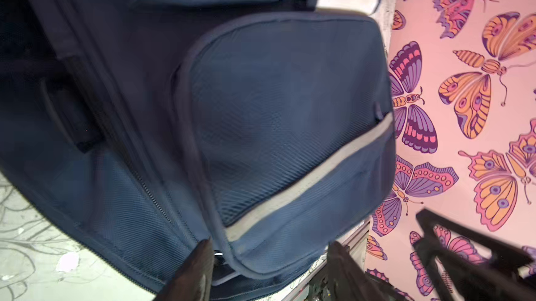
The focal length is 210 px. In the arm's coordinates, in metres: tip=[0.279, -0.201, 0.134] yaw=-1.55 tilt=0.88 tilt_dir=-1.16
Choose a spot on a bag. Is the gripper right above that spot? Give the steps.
Bag: at (211, 125)
Spot straight below the gripper: (229, 229)
Offset right in the picture ≈ -0.004 m
Offset up in the picture ≈ 0.053 m
Picture right, in the arm's axes = (cos(yaw), sin(yaw)) = (cos(-1.55), sin(-1.55)) = (0.021, -1.000)
Picture up, in the arm's axes = (-sin(yaw), cos(yaw)) = (1.000, 0.021)
Move = offset right × picture right + offset up × picture up = -0.004 × (0.021, -1.000) + 0.053 × (1.000, 0.021) = (0.053, 0.005) m
New position = tip + move = (0.279, -0.201) + (0.053, 0.005) = (0.332, -0.196) m
Length of the move = √(0.053² + 0.005²) = 0.053 m
Lined up (within 0.02 m)? 0.053 ≥ 0.02, so no
